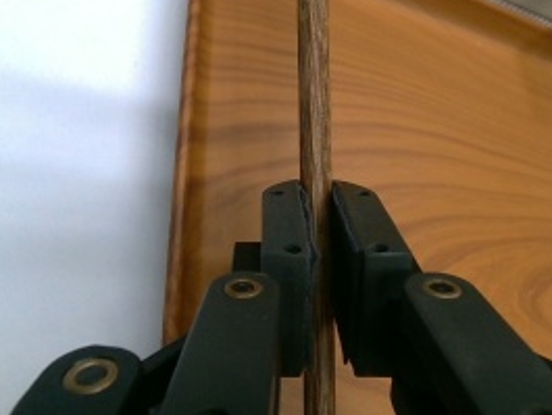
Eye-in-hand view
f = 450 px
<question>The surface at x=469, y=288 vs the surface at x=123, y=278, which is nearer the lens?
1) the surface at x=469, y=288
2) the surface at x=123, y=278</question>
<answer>1</answer>
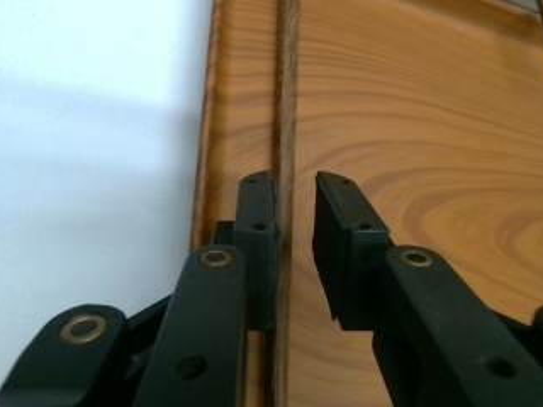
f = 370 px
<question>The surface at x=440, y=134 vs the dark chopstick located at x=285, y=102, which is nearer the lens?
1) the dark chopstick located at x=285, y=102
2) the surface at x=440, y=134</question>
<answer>1</answer>
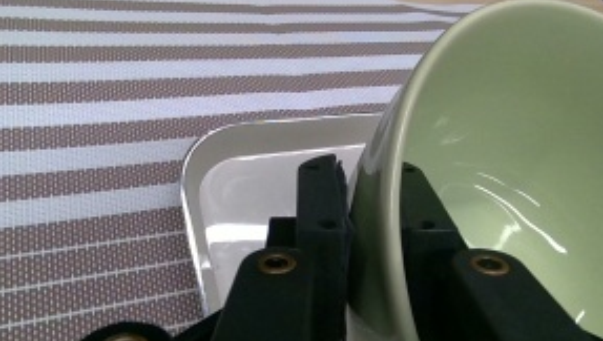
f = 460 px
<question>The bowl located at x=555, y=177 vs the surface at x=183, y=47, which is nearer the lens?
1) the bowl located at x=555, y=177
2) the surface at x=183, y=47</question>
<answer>1</answer>
